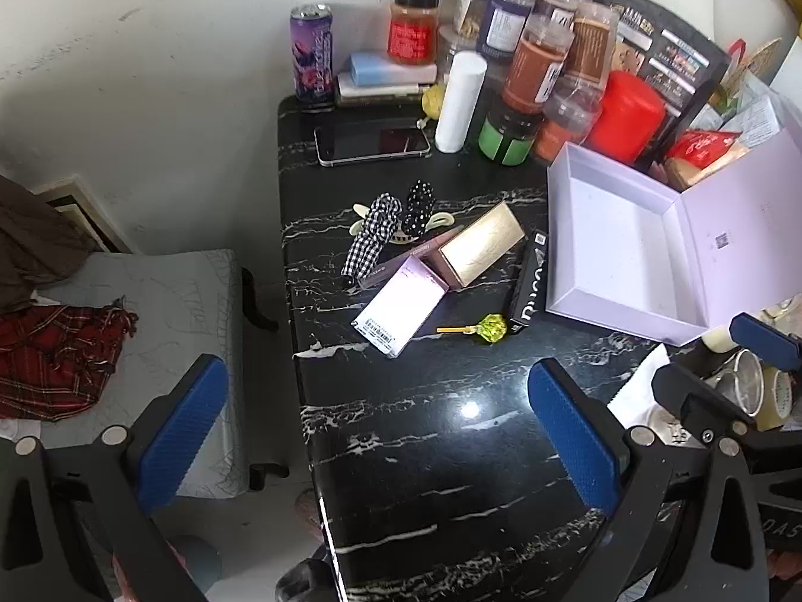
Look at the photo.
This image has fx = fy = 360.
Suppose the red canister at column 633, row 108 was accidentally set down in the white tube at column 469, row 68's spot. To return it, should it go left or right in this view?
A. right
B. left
A
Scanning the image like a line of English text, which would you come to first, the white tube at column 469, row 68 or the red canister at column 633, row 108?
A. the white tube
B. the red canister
A
